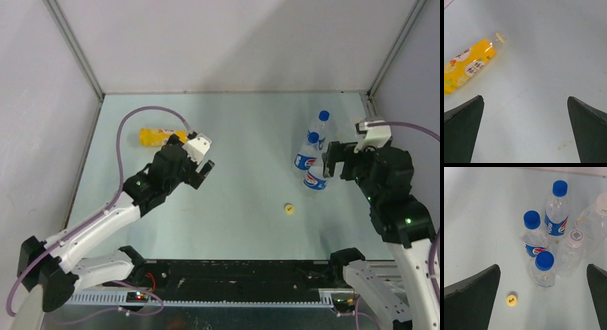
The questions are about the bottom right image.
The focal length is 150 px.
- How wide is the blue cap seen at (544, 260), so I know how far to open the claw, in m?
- It measures about 0.028m.
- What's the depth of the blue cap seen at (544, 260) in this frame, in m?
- Around 0.225m.
